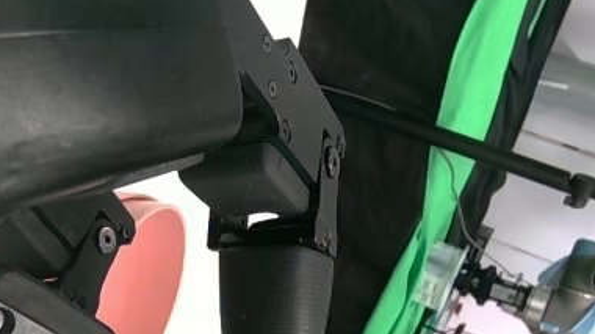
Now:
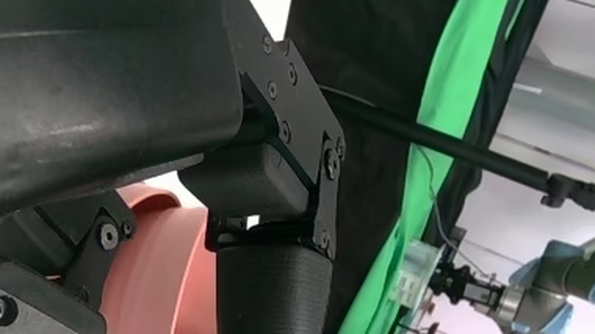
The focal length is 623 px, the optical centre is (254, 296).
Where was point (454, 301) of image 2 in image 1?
[481, 302]
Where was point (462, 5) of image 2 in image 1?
[480, 6]
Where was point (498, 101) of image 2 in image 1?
[522, 99]
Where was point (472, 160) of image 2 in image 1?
[492, 162]
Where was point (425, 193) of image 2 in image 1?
[447, 195]
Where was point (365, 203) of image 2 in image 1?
[386, 206]
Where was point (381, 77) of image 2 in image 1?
[400, 80]
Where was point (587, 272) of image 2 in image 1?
out of view
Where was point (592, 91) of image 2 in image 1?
out of view
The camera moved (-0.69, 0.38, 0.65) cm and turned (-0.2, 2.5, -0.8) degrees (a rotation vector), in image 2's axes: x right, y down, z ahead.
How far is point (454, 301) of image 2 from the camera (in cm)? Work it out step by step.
Match in image 1: (481, 302)
Lens distortion: small
Without the rotation = (481, 302) rotated by (0.2, -2.5, 0.8) degrees = (451, 303)
Disparity in x = 451 - 454 = -3 px, too small to triangulate
Depth ≈ 132.0 cm
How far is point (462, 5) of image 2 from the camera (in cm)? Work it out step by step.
Match in image 1: (480, 6)
Lens distortion: small
Without the rotation = (480, 6) rotated by (0.2, -2.5, 0.8) degrees = (454, 11)
Disparity in x = 454 - 462 = -8 px, too small to triangulate
Depth ≈ 69.4 cm
